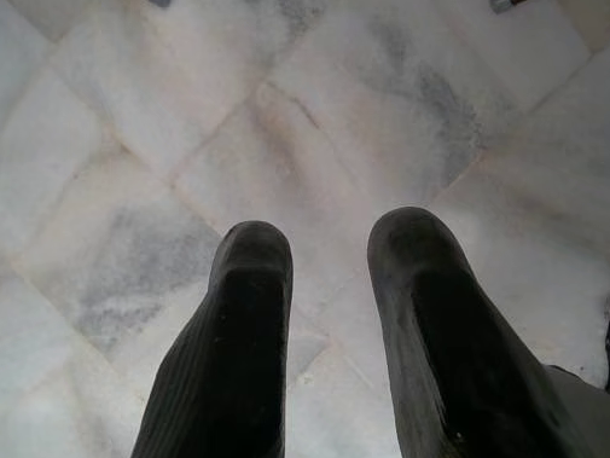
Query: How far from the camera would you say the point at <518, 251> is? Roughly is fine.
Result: 0.63 meters
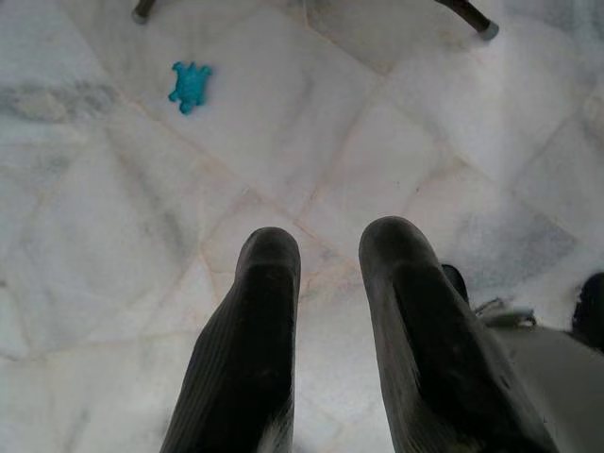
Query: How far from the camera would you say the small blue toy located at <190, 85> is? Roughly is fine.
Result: 0.68 meters
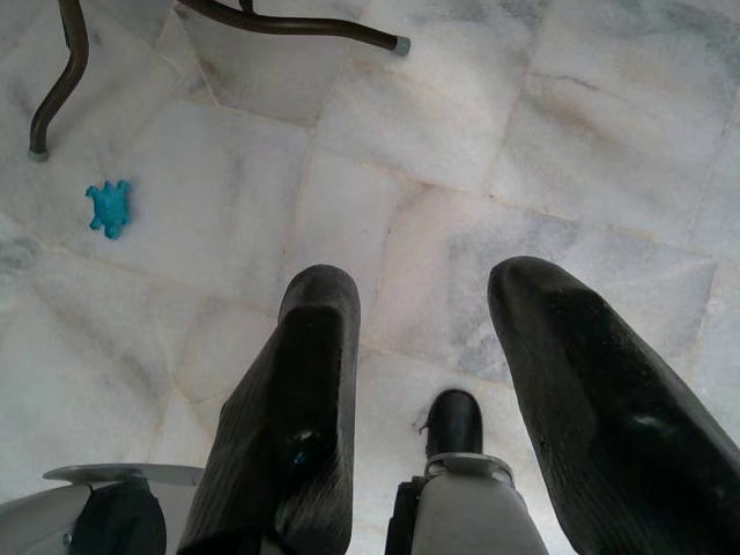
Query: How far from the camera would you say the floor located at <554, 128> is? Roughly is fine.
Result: 0.67 meters
